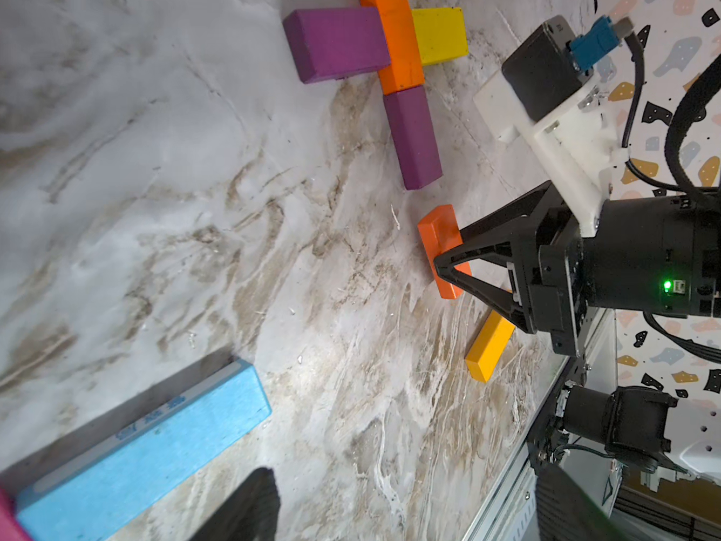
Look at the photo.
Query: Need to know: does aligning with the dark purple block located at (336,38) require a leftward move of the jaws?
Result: Yes
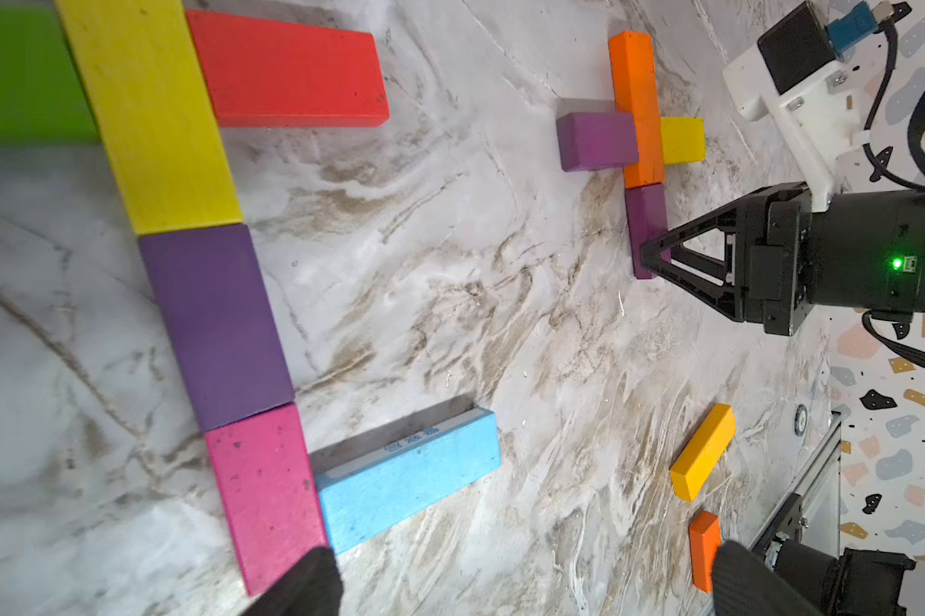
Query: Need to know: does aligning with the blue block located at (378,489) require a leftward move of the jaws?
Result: Yes
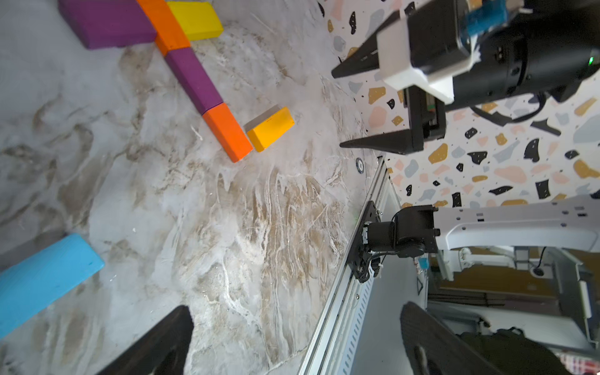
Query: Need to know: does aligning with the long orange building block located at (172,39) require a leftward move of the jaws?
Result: Yes
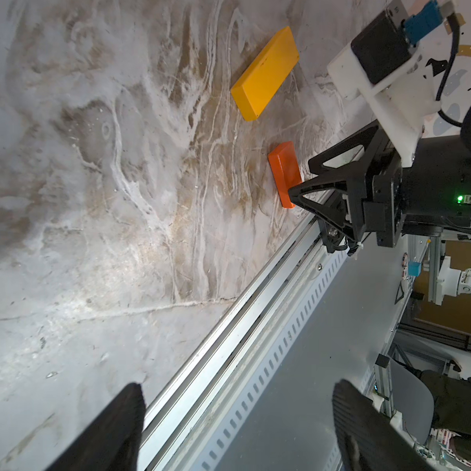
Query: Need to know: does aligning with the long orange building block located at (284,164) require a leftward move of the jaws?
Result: No
